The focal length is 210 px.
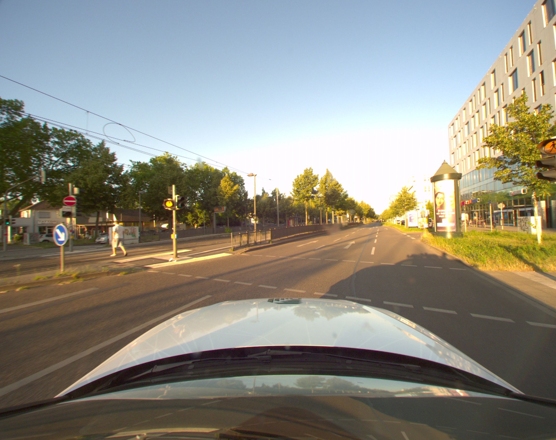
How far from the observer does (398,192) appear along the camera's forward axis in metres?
37.7

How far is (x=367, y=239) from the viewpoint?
18.7 meters

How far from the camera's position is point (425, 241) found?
47.0ft

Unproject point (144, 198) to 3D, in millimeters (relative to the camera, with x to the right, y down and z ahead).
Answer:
(-20490, -2941, 31106)

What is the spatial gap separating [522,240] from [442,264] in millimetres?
8755

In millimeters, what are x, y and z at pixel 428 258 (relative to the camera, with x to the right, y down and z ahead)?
(6037, 1632, 8577)

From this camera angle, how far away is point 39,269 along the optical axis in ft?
24.5

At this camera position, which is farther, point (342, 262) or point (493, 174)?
point (493, 174)

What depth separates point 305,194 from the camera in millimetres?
23274

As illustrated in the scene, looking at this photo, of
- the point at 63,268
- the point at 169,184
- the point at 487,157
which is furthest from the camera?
the point at 169,184

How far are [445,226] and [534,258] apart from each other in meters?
7.73

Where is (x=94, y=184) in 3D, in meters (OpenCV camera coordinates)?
(-21.08, -3.79, 23.43)

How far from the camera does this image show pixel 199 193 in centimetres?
4732

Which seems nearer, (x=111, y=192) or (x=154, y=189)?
(x=111, y=192)

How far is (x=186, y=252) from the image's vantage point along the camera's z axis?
36.5 feet

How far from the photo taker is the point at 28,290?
512 cm

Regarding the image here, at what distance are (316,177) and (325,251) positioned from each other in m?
14.9

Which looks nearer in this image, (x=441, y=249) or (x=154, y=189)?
(x=441, y=249)

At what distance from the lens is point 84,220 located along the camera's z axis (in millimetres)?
45424

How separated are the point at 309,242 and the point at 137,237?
48.8ft

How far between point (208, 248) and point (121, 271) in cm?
570

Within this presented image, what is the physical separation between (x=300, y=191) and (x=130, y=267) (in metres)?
18.4

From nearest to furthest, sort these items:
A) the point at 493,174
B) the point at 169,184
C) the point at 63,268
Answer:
the point at 63,268, the point at 493,174, the point at 169,184
